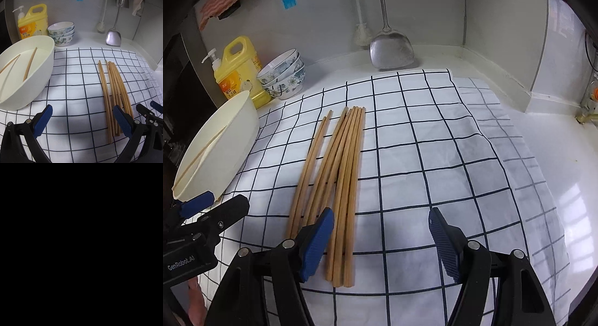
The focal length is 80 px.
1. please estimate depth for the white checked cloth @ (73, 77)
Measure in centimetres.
around 21.2 centimeters
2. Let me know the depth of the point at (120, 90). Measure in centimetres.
around 19.5 centimeters
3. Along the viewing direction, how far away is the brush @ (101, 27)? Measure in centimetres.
around 33.0 centimeters
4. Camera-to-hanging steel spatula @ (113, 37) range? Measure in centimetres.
around 31.5 centimeters
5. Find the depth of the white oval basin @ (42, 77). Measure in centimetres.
around 14.8 centimeters
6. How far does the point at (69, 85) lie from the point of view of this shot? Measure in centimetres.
around 19.5 centimeters
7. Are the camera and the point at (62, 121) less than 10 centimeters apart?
no
